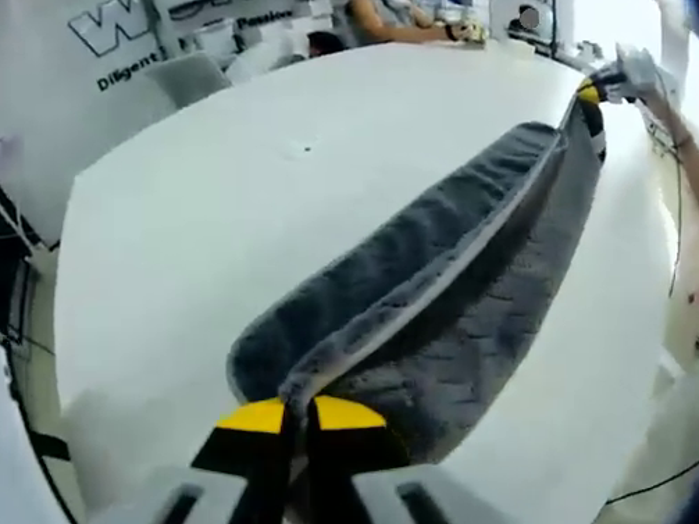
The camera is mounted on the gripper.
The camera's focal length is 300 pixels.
Does pixel (398,41) or pixel (420,362) sit farther from the camera?
Answer:
pixel (398,41)
Pick the nearer of pixel (223,41) and pixel (68,332).
Answer:
pixel (68,332)
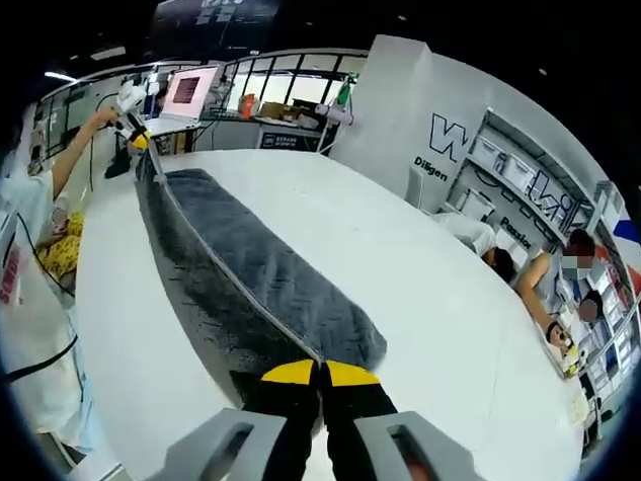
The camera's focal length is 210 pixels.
Does pixel (393,352) or pixel (402,224) sit farther from the camera?
Answer:
pixel (402,224)
Pick the nearer of pixel (378,95) and pixel (454,113).
Answer:
pixel (454,113)
